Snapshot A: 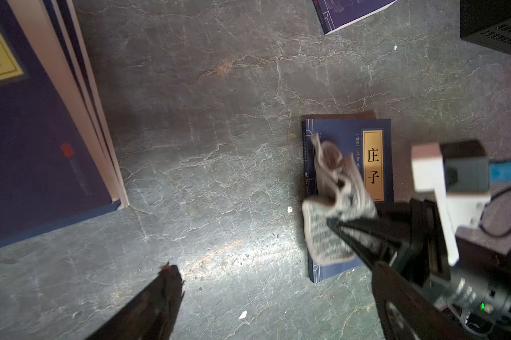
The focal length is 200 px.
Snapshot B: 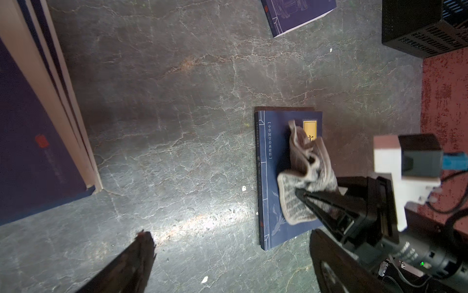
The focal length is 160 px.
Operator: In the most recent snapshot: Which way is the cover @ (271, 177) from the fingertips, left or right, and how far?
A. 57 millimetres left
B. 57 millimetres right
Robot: B
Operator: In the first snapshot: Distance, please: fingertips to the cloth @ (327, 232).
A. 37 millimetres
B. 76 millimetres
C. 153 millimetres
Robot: C
